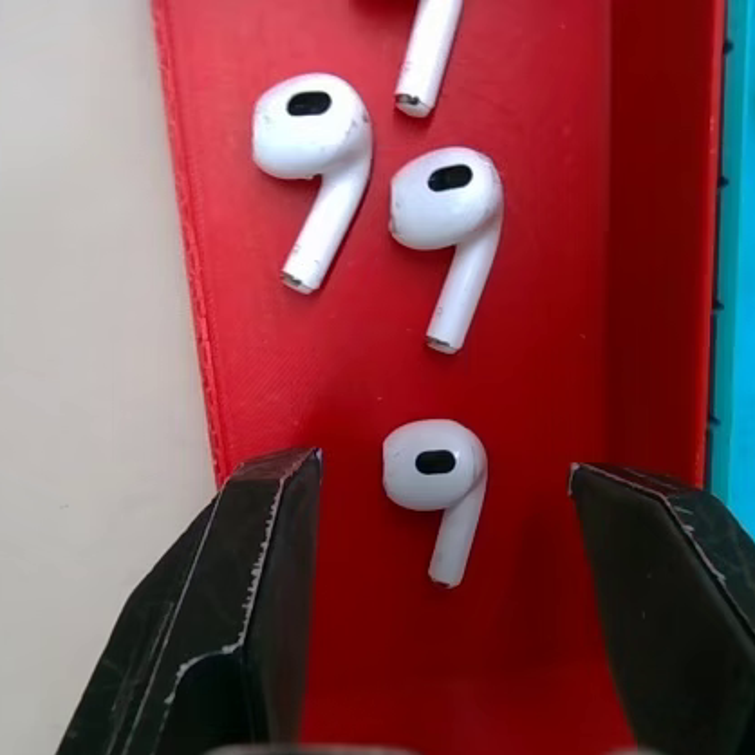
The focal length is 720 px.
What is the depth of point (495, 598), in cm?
12.7
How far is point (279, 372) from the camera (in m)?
0.117
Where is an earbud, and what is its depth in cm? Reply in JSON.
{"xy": [311, 121], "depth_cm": 10.0}
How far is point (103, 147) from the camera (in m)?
0.107
